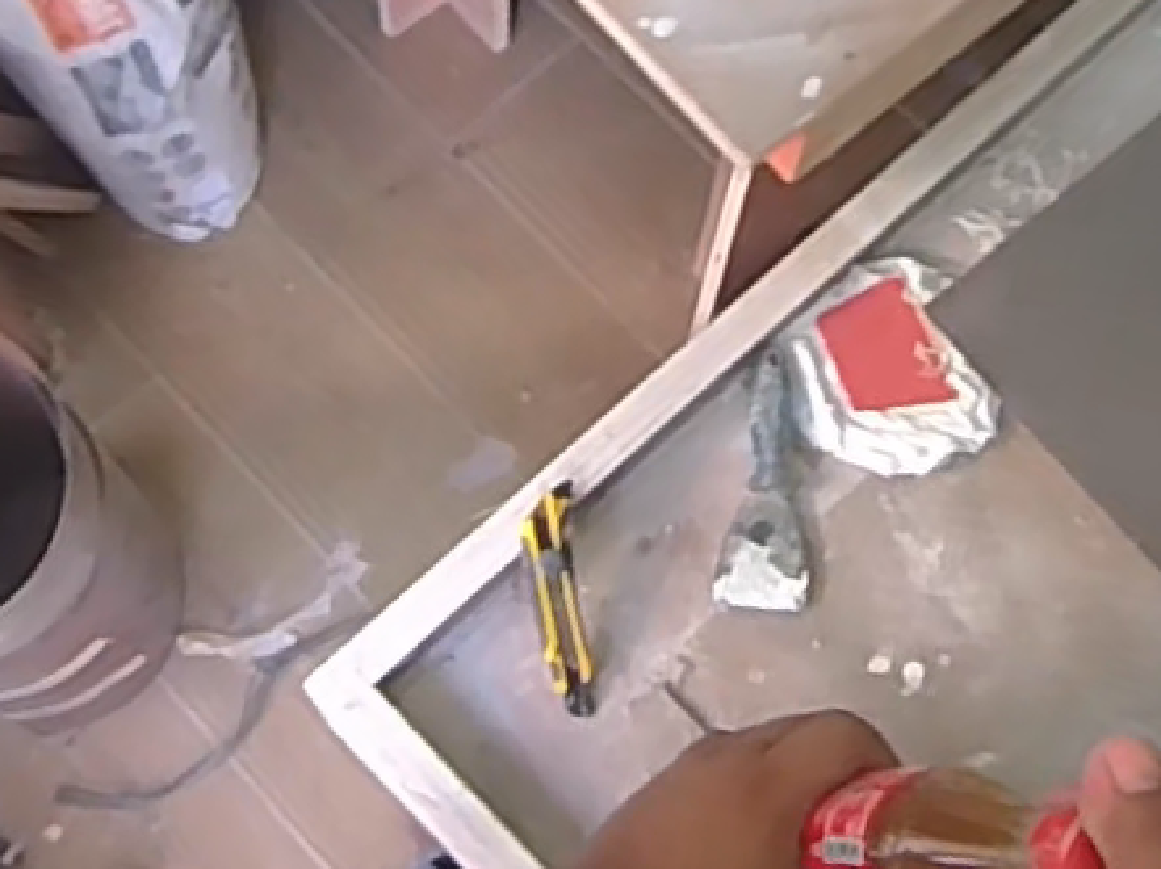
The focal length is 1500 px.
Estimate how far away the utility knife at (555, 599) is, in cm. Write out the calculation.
Edge pixels: (546, 491), (575, 716)
Physical span parallel to the image plane ≈ 16.9 cm
Span in the image = √((575 - 546)² + (716 - 491)²) = 227 px
Distance from the camera = focal length × physical span / span in the image = 1500 × 16.9 / 227 = 111.7 cm
